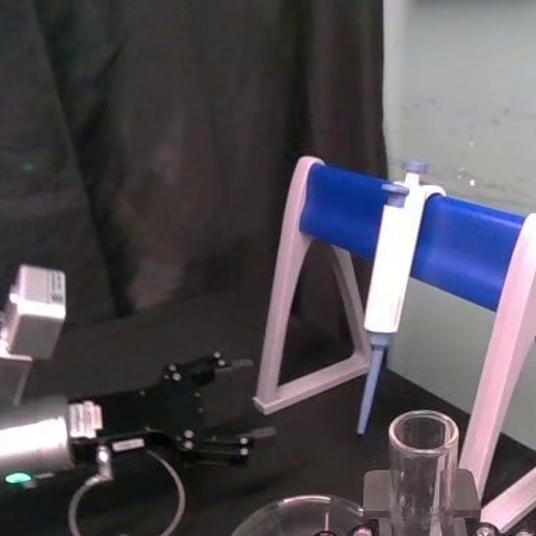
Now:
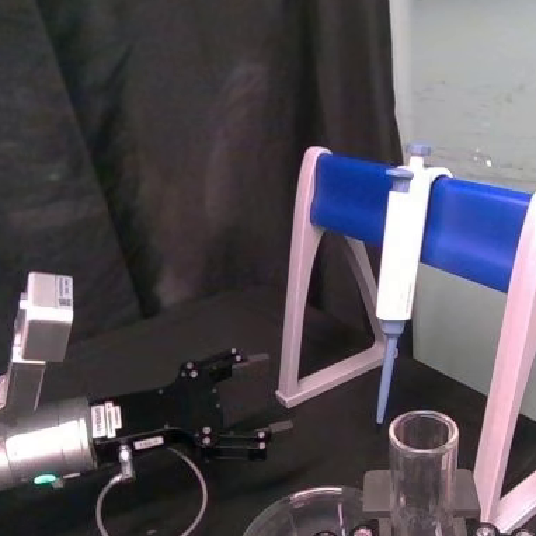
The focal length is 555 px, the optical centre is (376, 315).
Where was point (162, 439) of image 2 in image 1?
[142, 442]
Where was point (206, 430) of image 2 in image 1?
[189, 433]
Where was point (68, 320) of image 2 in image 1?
[60, 316]
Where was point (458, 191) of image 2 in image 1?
[451, 209]
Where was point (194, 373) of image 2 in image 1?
[177, 376]
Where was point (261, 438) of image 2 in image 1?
[244, 444]
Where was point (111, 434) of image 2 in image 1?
[91, 434]
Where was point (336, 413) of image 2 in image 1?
[314, 421]
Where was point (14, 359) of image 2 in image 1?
[0, 354]
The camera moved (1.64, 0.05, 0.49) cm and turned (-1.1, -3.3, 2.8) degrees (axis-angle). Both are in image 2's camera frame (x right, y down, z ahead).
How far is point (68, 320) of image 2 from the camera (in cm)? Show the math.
Same point in image 1: (60, 316)
Lens distortion: small
Corrected for the turn = (60, 316) rotated by (1.1, 3.3, -2.8) degrees = (101, 320)
Shift in x = 101 - 68 = 33 px
Pixels from centre = 101 - 376 = -275 px
Depth = (focal length * move right - pixels from centre * move ahead) / shift = (555 * 1.64 - (-275) * 0.49) / 33 = (910.2 - (-134.75)) / 33 = 1044.95 / 33 = 31.7 cm
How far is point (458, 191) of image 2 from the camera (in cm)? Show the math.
Same point in image 1: (451, 209)
Lens distortion: small
Corrected for the turn = (451, 209) rotated by (1.1, 3.3, -2.8) degrees = (479, 192)
Shift in x = 479 - 458 = 21 px
Pixels from centre = 479 - 376 = 103 px
Depth = (focal length * move right - pixels from centre * move ahead) / shift = (555 * 1.64 - 103 * 0.49) / 21 = (910.2 - 50.47) / 21 = 859.73 / 21 = 40.9 cm
